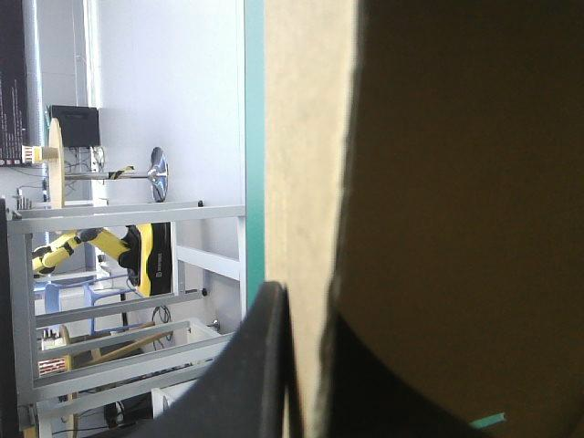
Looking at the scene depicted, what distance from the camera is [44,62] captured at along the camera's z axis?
13.073 feet

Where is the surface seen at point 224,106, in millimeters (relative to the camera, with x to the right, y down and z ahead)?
(-293, -418, 2086)

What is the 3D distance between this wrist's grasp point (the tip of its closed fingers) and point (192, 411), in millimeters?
58

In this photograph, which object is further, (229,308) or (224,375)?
(229,308)

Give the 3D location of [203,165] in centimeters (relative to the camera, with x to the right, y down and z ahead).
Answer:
(-42.6, -15.6, 227.8)

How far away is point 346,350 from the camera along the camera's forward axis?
0.082 meters

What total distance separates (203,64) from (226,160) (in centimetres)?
51.3

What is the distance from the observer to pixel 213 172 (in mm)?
2214

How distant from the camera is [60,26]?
13.433ft

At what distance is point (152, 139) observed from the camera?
280.5 cm

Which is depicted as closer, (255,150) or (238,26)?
(255,150)

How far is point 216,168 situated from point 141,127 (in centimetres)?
102.2

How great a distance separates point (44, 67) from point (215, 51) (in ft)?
8.598

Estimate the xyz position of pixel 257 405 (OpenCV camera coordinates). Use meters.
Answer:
(-0.004, 0.030, 0.066)

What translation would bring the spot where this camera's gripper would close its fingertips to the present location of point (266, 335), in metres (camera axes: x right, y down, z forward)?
(-0.006, -0.004, -0.032)

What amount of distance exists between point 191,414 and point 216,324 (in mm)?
2256

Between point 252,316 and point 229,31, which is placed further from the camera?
point 229,31

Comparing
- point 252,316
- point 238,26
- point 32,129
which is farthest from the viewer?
point 32,129

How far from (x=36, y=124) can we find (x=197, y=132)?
7.594 ft

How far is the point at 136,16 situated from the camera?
9.557 ft

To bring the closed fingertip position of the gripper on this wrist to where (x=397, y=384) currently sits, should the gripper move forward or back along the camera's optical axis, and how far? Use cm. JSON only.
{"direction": "back", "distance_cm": 4.9}

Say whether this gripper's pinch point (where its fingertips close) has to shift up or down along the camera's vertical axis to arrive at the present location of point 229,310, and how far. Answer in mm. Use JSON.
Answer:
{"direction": "down", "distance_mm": 503}

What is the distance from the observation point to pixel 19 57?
3.887 metres

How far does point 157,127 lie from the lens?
2741 mm

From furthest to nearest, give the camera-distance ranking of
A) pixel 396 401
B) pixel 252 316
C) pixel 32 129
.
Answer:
pixel 32 129, pixel 252 316, pixel 396 401

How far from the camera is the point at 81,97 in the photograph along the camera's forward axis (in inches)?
160.10
